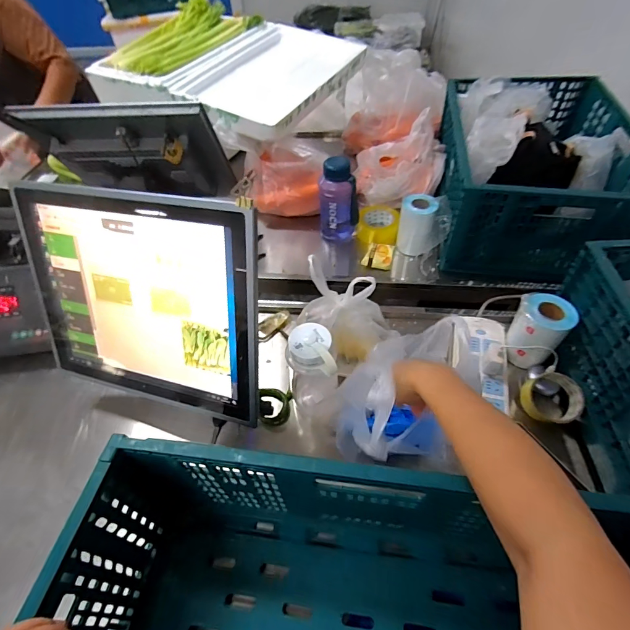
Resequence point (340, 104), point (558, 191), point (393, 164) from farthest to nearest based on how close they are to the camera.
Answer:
point (340, 104)
point (393, 164)
point (558, 191)

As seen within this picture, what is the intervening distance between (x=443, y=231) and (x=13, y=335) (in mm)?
956

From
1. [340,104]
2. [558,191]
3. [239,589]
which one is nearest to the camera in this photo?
[239,589]

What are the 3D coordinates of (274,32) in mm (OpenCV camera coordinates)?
(-132, -922, 1177)

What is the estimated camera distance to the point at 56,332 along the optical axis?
2.045ft

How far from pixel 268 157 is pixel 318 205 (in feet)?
0.786

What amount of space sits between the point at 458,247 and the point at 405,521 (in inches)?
22.58

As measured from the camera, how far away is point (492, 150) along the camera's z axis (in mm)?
777

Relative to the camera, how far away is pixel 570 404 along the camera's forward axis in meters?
0.622

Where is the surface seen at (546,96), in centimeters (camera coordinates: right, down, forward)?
(65.9, -62.2, 102.7)

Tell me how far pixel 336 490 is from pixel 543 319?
0.462 m

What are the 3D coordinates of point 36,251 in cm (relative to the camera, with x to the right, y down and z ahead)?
(-44.0, -10.0, 56.8)

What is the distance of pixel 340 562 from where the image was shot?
1.685 ft

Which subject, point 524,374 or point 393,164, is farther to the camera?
point 393,164

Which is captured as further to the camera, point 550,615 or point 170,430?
point 170,430

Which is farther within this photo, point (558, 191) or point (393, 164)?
point (393, 164)

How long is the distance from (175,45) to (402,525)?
1.376 meters

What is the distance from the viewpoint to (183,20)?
1.206 metres

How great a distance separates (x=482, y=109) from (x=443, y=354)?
84.6 centimetres

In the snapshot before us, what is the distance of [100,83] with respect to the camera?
1.054 metres

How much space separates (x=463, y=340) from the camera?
1.390ft

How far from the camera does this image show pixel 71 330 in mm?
605

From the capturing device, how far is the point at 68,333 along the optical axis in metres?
0.611
